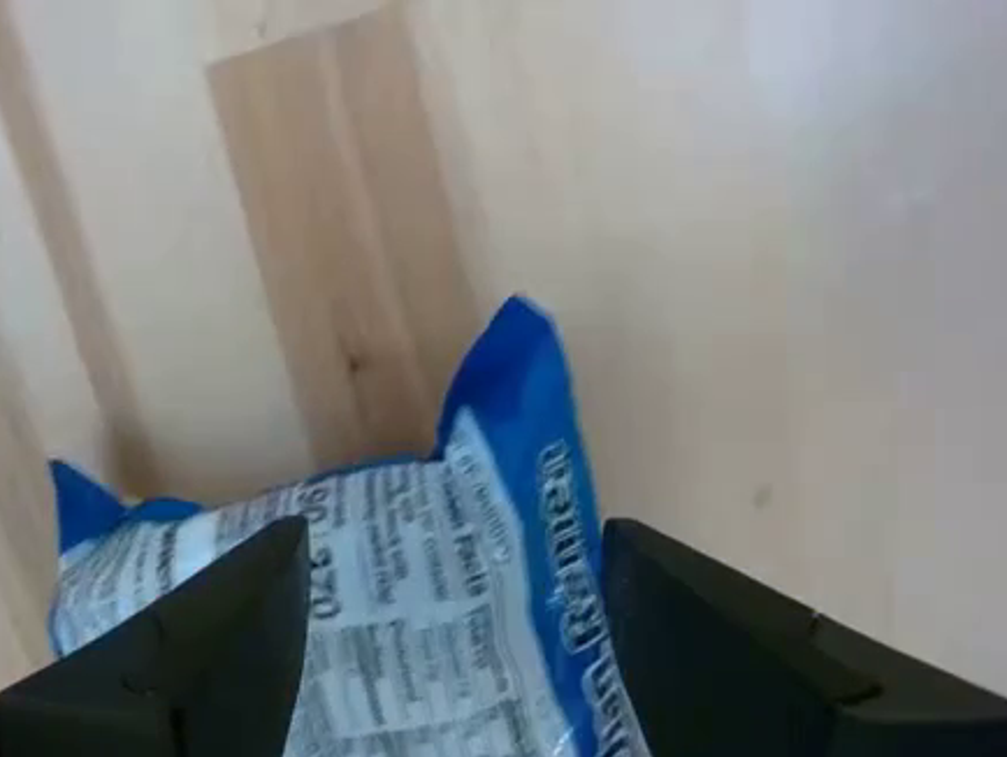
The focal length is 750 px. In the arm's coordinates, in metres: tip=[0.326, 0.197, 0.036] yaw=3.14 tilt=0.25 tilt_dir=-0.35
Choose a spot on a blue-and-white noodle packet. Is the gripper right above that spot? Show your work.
Blue-and-white noodle packet: pixel (435, 674)
Spot straight below the gripper: (470, 534)
Offset right in the image ~ -0.005 m
Offset up in the image ~ -0.024 m
Image right, in the arm's axes = (cos(yaw), sin(yaw)) = (cos(3.14), sin(3.14)) = (-1.000, 0.002)
Image up, in the arm's axes = (-sin(yaw), cos(yaw)) = (-0.002, -1.000)
Move = offset right * image right + offset up * image up = -0.005 * (-1.000, 0.002) + (-0.024) * (-0.002, -1.000) = (0.005, 0.024) m
Goal = tip + move = (0.326, 0.197) + (0.005, 0.024) = (0.331, 0.221) m
Distance to move = sqrt(0.005**2 + 0.024**2) = 0.025 m
Lined up (within 0.02 m)? 0.025 >= 0.02, so no
